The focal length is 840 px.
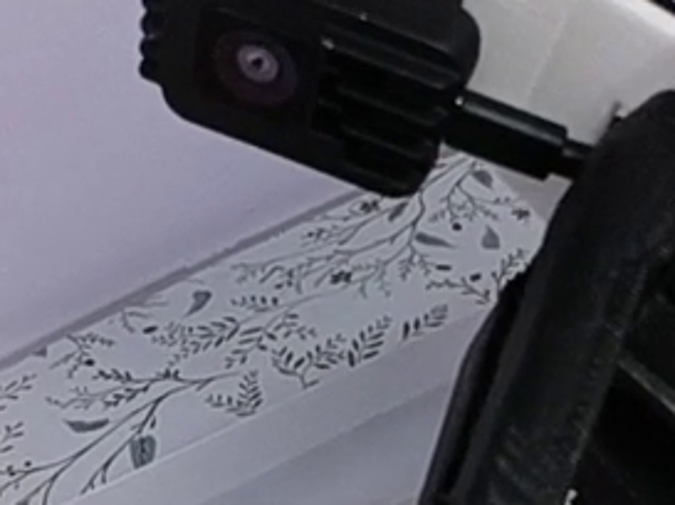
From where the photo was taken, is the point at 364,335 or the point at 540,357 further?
the point at 364,335

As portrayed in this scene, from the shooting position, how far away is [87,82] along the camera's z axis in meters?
0.50

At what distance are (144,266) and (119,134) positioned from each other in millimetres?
96

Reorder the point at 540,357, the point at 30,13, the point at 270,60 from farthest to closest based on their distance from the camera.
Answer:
the point at 30,13, the point at 270,60, the point at 540,357

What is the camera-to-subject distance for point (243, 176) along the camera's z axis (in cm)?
60.4

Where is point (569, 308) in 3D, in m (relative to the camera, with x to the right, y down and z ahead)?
(0.025, 0.006, 0.089)

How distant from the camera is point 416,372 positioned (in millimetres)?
430

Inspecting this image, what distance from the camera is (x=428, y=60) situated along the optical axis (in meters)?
0.12

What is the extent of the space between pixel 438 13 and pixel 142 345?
16.10 inches

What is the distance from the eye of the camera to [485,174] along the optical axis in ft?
2.11

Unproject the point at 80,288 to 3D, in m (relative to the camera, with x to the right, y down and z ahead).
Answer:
(-0.172, 0.022, 0.547)

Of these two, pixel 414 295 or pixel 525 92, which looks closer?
pixel 525 92

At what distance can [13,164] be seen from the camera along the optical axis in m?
0.49

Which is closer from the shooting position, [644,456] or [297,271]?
[644,456]

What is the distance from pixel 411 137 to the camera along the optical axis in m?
0.13

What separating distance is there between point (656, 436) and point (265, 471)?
1.012 feet

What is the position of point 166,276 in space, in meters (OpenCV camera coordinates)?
(-0.121, 0.016, 0.590)

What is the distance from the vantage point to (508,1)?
130mm

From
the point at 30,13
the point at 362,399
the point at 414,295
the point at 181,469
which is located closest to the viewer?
the point at 181,469

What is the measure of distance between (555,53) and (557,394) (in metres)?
0.07

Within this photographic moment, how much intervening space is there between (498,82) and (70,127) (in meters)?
0.42

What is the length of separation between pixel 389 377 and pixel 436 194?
23.1 cm

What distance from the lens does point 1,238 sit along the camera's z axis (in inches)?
19.68
